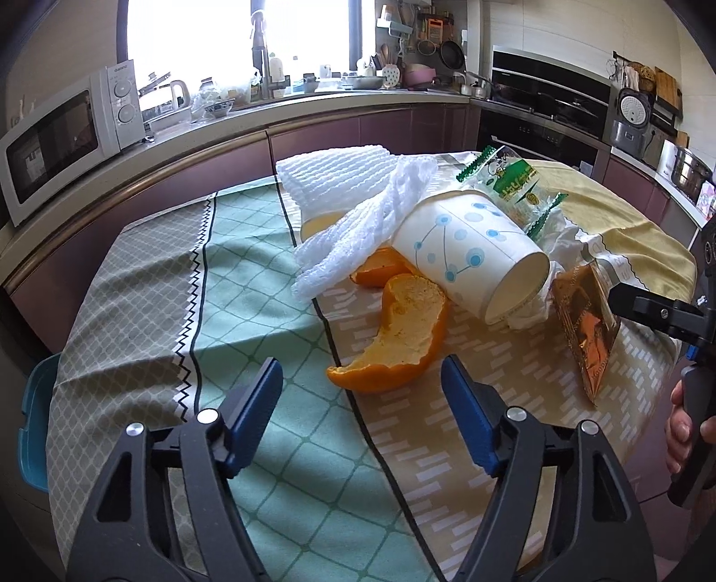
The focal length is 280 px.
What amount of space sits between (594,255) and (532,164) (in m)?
0.340

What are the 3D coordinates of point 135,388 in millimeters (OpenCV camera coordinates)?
(-142, 63, 121)

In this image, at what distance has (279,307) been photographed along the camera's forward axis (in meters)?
0.176

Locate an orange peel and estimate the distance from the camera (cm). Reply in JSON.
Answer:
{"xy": [396, 338], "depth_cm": 13.6}

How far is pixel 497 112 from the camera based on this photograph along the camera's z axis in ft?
4.016

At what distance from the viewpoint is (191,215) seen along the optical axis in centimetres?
28.1

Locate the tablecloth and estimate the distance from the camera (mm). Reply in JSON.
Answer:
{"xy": [251, 277], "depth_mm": 197}

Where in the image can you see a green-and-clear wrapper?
(510, 183)

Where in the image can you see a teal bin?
[33, 420]

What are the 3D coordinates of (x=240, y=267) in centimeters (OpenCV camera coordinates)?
(-9.7, -1.7, 20.7)

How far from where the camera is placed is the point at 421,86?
1430 mm

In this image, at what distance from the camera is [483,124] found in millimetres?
1322

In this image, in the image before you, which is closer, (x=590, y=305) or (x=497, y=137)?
(x=590, y=305)

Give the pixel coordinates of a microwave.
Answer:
(57, 134)

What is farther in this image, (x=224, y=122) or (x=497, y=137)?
(x=497, y=137)

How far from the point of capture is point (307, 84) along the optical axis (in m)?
1.028

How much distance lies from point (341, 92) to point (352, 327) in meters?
1.298

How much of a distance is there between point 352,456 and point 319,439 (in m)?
0.018

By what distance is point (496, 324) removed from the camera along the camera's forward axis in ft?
0.527

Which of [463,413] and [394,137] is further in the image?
[394,137]

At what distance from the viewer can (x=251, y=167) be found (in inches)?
22.23

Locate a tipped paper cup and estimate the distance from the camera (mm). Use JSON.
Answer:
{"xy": [470, 259], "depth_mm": 131}

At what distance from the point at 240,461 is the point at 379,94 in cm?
99.7
